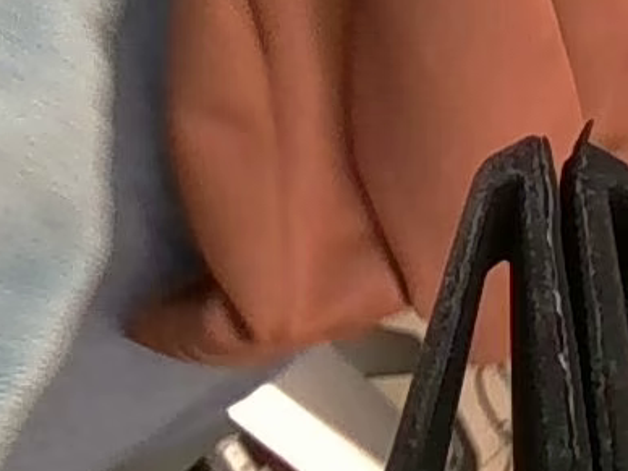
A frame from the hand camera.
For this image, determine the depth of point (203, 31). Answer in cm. 22.5
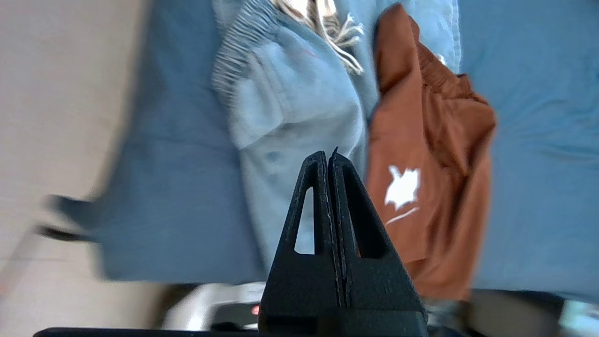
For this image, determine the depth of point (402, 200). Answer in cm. 46.2
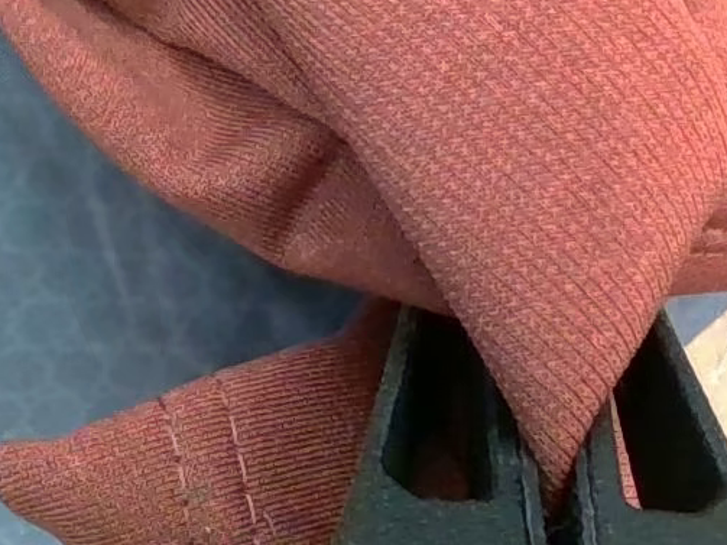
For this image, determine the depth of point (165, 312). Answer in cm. 15.5
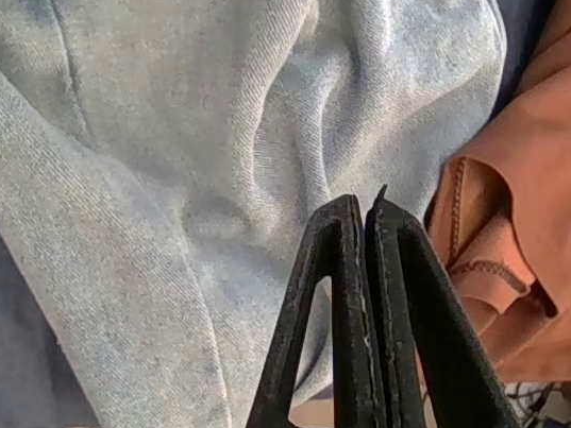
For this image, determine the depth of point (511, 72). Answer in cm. 42.1
